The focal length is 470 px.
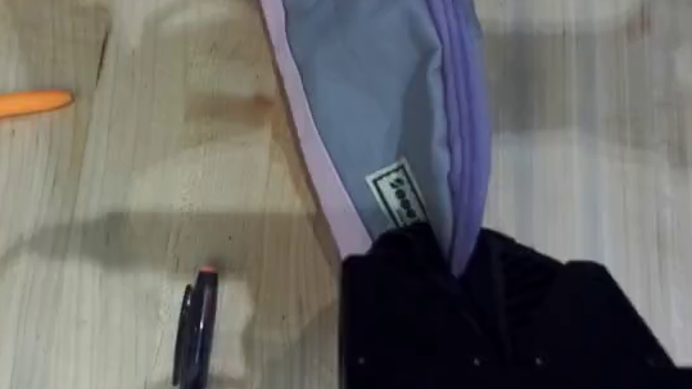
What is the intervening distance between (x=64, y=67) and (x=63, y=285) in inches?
4.30

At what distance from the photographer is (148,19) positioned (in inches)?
9.74

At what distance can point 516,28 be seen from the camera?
0.997 feet

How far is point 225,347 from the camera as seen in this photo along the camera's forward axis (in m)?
0.229

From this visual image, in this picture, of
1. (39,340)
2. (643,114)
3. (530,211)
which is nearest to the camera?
(39,340)

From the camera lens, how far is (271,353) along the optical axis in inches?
9.21

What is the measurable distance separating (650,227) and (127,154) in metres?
0.314

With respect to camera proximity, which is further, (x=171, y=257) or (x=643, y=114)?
(x=643, y=114)

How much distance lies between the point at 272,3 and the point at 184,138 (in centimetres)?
8.4

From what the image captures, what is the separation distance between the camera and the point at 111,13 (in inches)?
9.57

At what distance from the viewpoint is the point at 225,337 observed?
230 millimetres

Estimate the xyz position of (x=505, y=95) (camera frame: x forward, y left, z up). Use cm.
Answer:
(29.3, -9.8, 6.1)

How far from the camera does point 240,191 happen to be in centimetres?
24.4

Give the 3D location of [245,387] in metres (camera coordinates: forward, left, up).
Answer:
(0.228, 0.050, -0.095)

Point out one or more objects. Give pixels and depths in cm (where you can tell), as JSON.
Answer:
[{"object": "black pen", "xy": [197, 348], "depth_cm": 22.1}, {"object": "bag", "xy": [371, 107]}]

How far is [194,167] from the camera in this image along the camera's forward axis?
9.46 inches

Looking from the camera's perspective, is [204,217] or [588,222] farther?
[588,222]

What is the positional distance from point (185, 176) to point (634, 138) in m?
0.282
